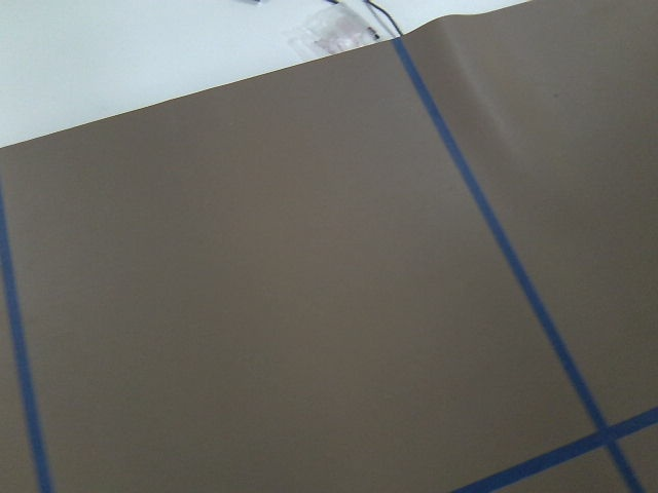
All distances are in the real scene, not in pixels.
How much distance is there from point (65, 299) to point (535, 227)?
400 millimetres

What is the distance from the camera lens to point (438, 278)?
42.2cm

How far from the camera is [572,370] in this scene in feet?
1.299

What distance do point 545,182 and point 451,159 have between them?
87 mm

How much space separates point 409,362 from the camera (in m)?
0.397

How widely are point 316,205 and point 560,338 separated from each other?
233 millimetres

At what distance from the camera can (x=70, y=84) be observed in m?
0.592

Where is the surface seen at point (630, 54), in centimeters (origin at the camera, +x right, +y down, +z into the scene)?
(26.5, -19.7, 51.3)

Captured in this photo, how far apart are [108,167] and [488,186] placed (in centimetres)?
34.7

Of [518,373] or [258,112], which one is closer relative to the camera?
[518,373]

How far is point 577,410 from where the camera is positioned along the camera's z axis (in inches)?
15.16

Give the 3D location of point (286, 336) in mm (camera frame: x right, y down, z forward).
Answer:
(-69, 72, 403)

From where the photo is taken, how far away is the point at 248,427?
0.378 m

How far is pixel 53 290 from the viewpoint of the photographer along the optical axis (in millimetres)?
414

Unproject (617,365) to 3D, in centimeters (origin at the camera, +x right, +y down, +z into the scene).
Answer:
(19.4, 9.4, 39.8)

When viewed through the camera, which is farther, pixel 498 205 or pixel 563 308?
pixel 498 205

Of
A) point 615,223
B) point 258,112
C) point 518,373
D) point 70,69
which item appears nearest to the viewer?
point 518,373

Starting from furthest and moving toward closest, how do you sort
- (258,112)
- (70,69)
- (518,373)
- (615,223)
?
(70,69) > (258,112) > (615,223) > (518,373)

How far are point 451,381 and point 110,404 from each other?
0.262 m

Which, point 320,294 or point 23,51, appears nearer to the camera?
point 320,294

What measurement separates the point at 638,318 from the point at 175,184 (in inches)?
16.32

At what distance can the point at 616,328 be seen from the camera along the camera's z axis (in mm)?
409

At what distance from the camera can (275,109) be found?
48.2 centimetres
